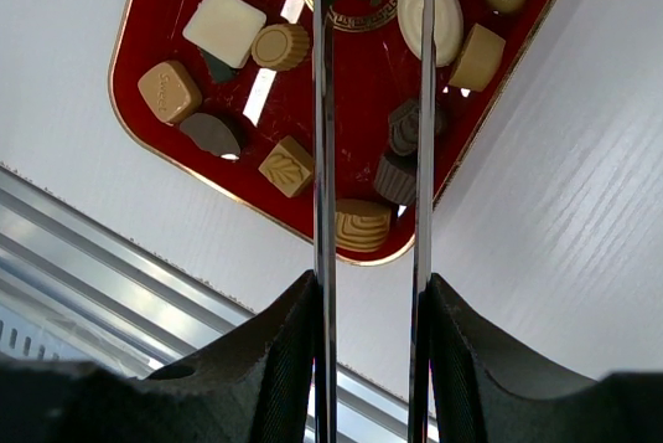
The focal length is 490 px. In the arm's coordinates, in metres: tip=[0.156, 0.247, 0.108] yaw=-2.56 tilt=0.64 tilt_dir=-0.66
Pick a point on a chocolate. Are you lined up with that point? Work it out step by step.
Chocolate: pixel (394, 184)
Where the gripper would land if lowered vertically: (415, 220)
Offset right in the image: about -0.010 m
Offset up in the image: about 0.017 m
Image right, in the arm's axes = (cos(yaw), sin(yaw)) = (cos(-2.56), sin(-2.56)) = (-0.836, -0.549)
Image up, in the arm's axes = (-sin(yaw), cos(yaw)) = (0.549, -0.836)
Move = offset right * image right + offset up * image up = -0.010 * (-0.836, -0.549) + 0.017 * (0.549, -0.836) = (0.018, -0.009) m
Target = tip + move = (0.156, 0.247) + (0.018, -0.009) = (0.174, 0.238) m
Distance to move = sqrt(0.018^2 + (-0.009)^2) = 0.02012 m
Lined up (within 0.02 m)? 0.02012 >= 0.02, so no
